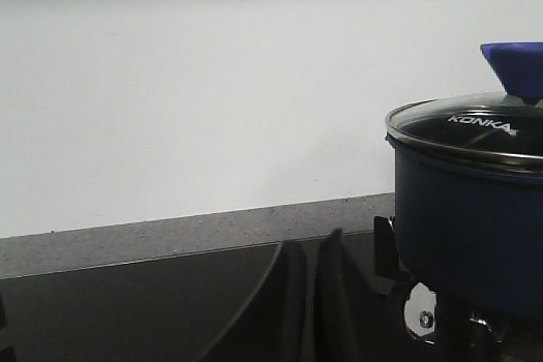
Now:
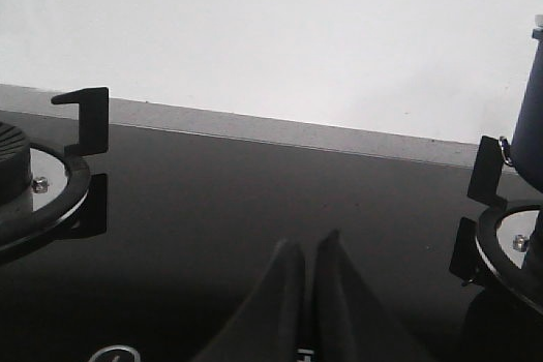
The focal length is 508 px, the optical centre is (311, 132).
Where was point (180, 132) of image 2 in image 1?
[90, 265]
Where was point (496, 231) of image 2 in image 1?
[405, 309]
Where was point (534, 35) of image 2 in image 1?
[386, 139]
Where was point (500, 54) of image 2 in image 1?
[387, 108]
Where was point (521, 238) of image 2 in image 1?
[425, 315]
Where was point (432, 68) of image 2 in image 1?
[329, 134]
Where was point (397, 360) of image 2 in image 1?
on the gripper
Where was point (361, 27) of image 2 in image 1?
[252, 112]
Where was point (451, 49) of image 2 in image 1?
[341, 113]
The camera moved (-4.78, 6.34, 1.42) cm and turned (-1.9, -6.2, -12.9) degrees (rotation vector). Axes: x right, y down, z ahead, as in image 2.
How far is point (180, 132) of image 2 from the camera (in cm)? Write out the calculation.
Match in image 1: (90, 265)
Lens distortion: small
Without the rotation = (90, 265) rotated by (1.9, 6.2, 12.9) degrees = (133, 198)
Shift in y = 198 - 132 = 66 px
Pixels from centre = 198 - 132 = 66 px
Depth = (focal length × move down - pixels from centre × move ahead) / shift = (508 × 6.34 - 66 × 1.42) / 66 = (3220.72 - 93.72) / 66 = 3127 / 66 = 47.4 cm
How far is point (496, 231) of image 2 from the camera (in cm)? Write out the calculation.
Match in image 1: (405, 309)
Lens distortion: small
Without the rotation = (405, 309) rotated by (1.9, 6.2, 12.9) degrees = (420, 317)
Shift in y = 317 - 231 = 86 px
Pixels from centre = 317 - 132 = 185 px
Depth = (focal length × move down - pixels from centre × move ahead) / shift = (508 × 6.34 - 185 × 1.42) / 86 = (3220.72 - 262.7) / 86 = 2958.02 / 86 = 34.4 cm
